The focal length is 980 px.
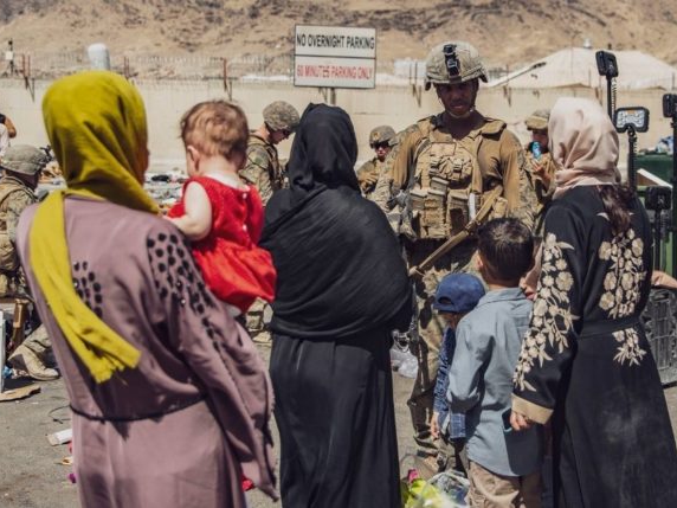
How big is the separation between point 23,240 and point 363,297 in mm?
1370

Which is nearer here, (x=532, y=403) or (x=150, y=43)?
(x=532, y=403)

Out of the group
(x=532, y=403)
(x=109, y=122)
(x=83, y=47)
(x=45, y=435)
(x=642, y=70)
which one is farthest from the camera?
(x=83, y=47)

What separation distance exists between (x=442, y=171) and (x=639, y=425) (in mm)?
2252

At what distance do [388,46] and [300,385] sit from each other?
54504 millimetres

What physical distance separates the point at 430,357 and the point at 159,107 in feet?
62.2

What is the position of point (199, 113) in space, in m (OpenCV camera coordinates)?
(-0.40, -0.40, 2.83)

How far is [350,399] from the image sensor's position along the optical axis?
362 centimetres

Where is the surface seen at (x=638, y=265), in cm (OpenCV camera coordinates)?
(105, 4, 339)

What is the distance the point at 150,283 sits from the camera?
7.92 feet

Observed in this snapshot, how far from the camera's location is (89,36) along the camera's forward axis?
196ft

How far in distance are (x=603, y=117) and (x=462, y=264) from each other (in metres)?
2.00

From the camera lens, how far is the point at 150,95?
2294 cm

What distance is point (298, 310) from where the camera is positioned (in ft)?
11.9

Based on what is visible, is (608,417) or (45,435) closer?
(608,417)

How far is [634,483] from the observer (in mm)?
3291

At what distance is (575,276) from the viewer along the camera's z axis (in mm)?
3218

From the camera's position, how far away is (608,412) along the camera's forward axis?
3.25m

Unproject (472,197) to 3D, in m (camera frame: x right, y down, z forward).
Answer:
(0.72, -0.31, 5.25)

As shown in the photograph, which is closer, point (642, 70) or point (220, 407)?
point (220, 407)

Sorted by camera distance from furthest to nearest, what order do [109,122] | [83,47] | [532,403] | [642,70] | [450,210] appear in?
[83,47]
[642,70]
[450,210]
[532,403]
[109,122]

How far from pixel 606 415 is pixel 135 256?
67.6 inches

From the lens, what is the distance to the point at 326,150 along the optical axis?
3.56 m
